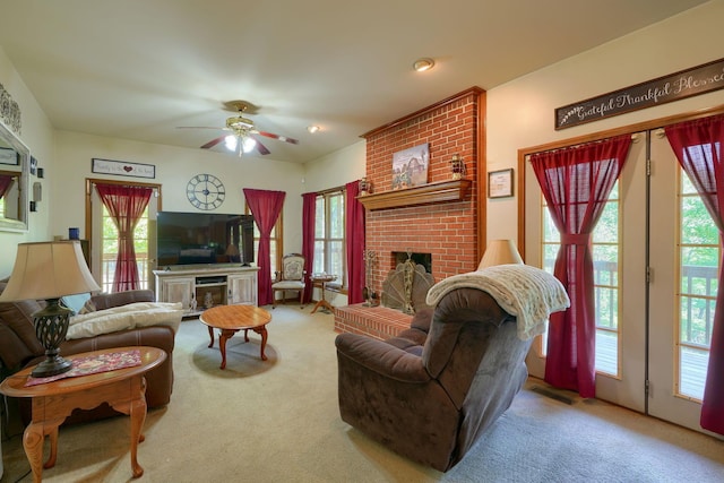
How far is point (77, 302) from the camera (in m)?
2.717
